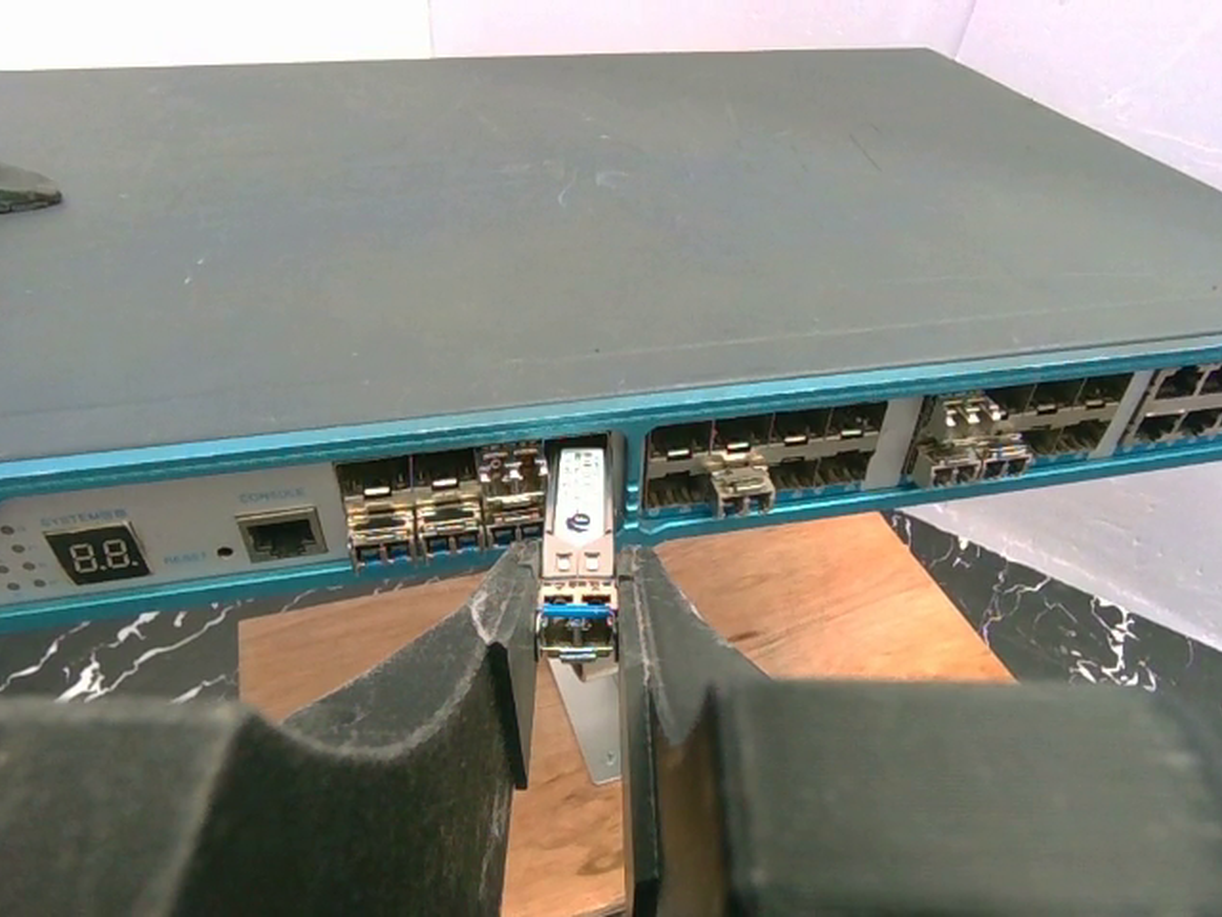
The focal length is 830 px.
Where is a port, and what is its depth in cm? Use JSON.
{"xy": [279, 533], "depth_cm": 17.7}
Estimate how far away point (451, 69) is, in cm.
36.5
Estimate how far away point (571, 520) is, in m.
0.149
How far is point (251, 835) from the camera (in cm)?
3.7
